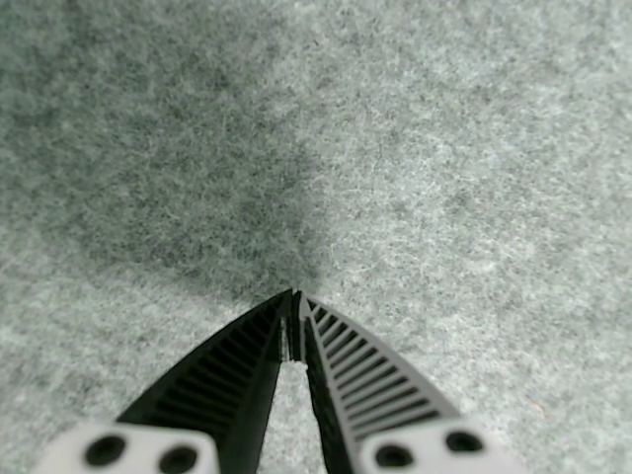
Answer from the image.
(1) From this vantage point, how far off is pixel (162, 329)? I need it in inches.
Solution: 5.1 inches
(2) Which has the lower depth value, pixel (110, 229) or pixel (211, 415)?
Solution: pixel (211, 415)
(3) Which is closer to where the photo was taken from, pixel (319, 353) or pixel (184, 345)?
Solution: pixel (319, 353)
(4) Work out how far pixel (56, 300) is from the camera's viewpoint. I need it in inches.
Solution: 4.9 inches
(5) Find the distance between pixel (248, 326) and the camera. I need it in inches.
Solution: 4.4 inches
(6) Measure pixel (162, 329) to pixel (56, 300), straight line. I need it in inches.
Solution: 1.2 inches
